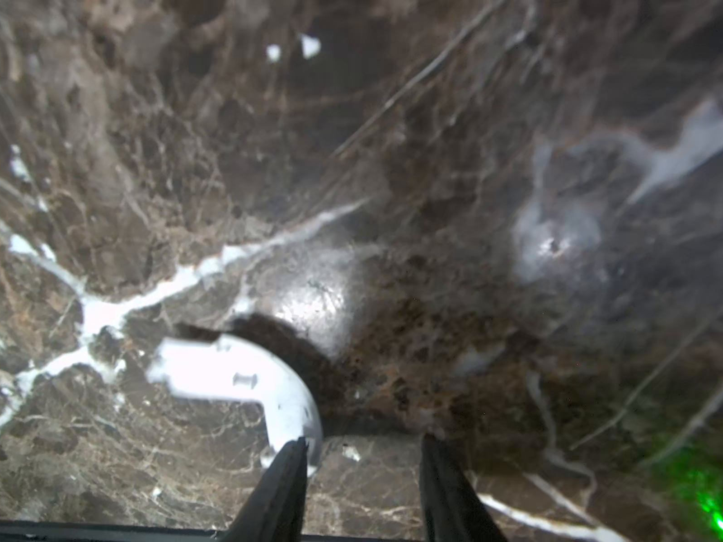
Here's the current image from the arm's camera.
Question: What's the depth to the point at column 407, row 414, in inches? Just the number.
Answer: 4

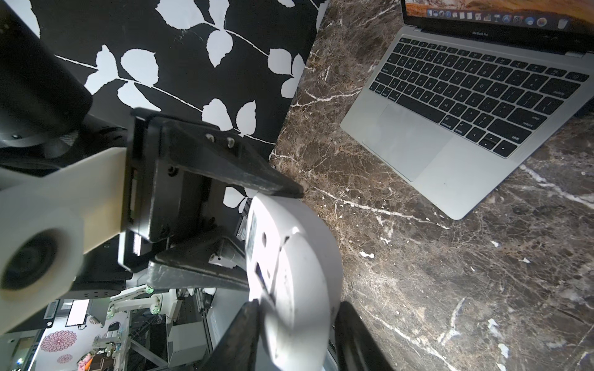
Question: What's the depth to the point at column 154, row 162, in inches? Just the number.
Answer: 4

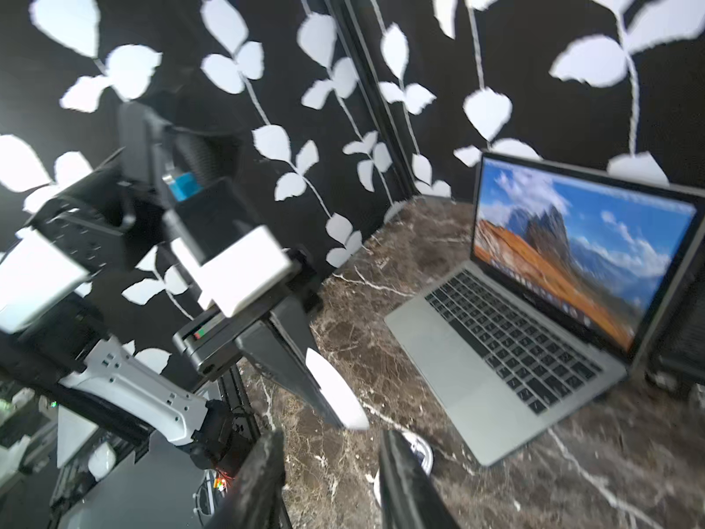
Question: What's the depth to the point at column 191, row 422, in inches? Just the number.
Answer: 17

